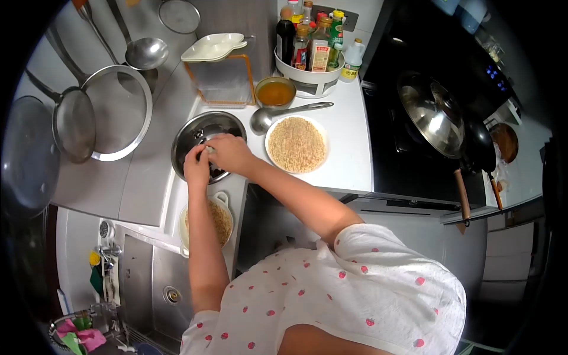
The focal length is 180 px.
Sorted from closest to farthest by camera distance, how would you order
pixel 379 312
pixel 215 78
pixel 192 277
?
pixel 379 312, pixel 192 277, pixel 215 78

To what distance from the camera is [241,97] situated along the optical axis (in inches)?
24.31

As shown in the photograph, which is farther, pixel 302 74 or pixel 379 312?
pixel 302 74

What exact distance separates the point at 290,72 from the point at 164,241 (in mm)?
723

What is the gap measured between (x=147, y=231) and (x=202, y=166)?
1.269ft

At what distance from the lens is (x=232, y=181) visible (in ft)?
1.796

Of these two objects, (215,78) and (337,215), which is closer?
(337,215)

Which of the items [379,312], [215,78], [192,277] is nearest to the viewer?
[379,312]

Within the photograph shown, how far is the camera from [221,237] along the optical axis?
46.2 cm

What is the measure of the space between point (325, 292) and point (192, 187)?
0.309 metres

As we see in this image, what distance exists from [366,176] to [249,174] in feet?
1.364

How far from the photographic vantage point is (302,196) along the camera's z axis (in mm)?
303

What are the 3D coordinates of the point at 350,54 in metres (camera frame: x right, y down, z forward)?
(0.277, -0.510, 0.541)

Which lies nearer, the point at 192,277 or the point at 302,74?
the point at 192,277

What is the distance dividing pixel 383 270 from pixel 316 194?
0.571 feet

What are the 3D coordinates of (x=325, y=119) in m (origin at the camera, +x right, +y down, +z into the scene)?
(0.164, -0.235, 0.613)

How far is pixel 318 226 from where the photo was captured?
29.8 centimetres

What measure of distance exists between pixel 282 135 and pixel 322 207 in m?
0.311

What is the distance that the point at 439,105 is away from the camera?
0.384 m

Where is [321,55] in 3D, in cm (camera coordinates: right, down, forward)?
(12.5, -38.9, 43.8)

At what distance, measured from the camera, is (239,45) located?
376mm

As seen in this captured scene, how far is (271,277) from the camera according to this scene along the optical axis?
0.288 meters

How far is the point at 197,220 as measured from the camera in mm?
323
